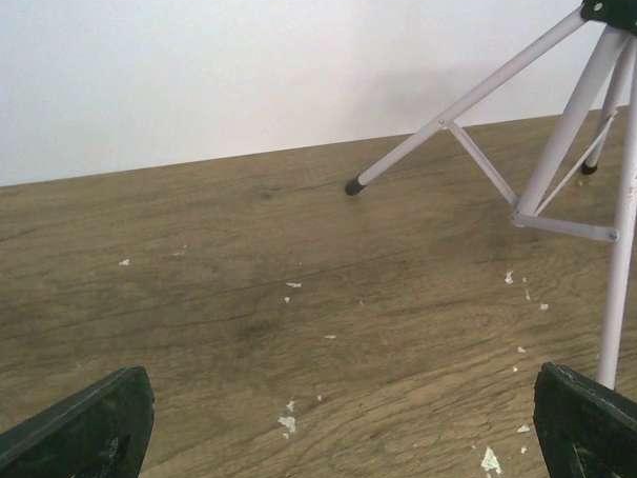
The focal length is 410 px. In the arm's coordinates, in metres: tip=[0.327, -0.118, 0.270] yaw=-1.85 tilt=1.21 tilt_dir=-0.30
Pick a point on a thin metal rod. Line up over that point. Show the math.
Thin metal rod: at (601, 62)
Going straight down, the gripper lands: below the image
Offset right in the image: about 0.209 m
Offset up in the image: about 0.288 m
Image right, in the arm's axes = (cos(yaw), sin(yaw)) = (cos(-1.85), sin(-1.85)) = (-0.276, -0.961)
Image up, in the arm's axes = (-sin(yaw), cos(yaw)) = (0.961, -0.276)
Move = offset right * image right + offset up * image up = 0.209 * (-0.276, -0.961) + 0.288 * (0.961, -0.276) = (0.219, -0.280) m
Target = tip + move = (0.327, -0.118) + (0.219, -0.280) = (0.546, -0.398) m
Length of the move = sqrt(0.219^2 + (-0.280)^2) = 0.355 m
Lined up already (within 0.02 m)? 0.355 >= 0.02, so no
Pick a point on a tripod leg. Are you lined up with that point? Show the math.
Tripod leg: at (569, 25)
Going straight down, the gripper lands: below the image
Offset right in the image: about 0.177 m
Offset up in the image: about 0.297 m
Image right, in the arm's axes = (cos(yaw), sin(yaw)) = (cos(-1.85), sin(-1.85)) = (-0.276, -0.961)
Image up, in the arm's axes = (-sin(yaw), cos(yaw)) = (0.961, -0.276)
Move = offset right * image right + offset up * image up = 0.177 * (-0.276, -0.961) + 0.297 * (0.961, -0.276) = (0.237, -0.252) m
Target = tip + move = (0.327, -0.118) + (0.237, -0.252) = (0.564, -0.370) m
Length of the move = sqrt(0.237^2 + (-0.252)^2) = 0.346 m
Lined up (within 0.02 m)? 0.346 >= 0.02, so no
